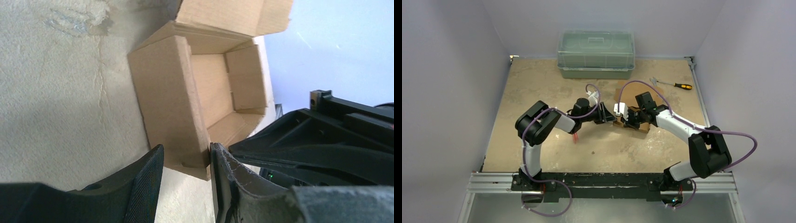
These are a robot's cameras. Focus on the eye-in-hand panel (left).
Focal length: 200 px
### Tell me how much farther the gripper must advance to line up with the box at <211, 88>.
~11.3 cm

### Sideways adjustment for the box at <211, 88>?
right 2.3 cm

